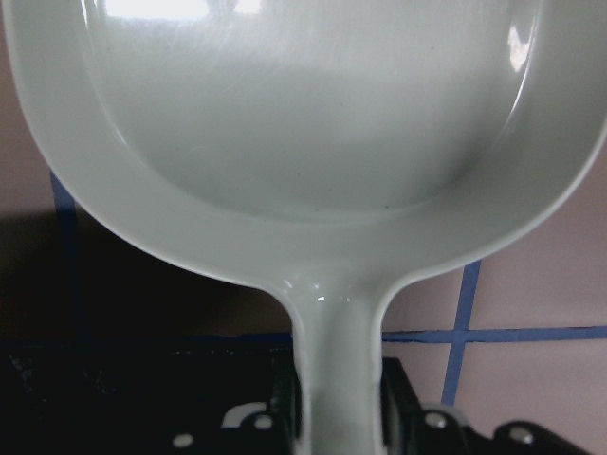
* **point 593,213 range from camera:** 10.7 inches
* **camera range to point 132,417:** 9.7 inches
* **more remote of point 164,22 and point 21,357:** point 21,357
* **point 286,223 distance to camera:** 8.0 inches
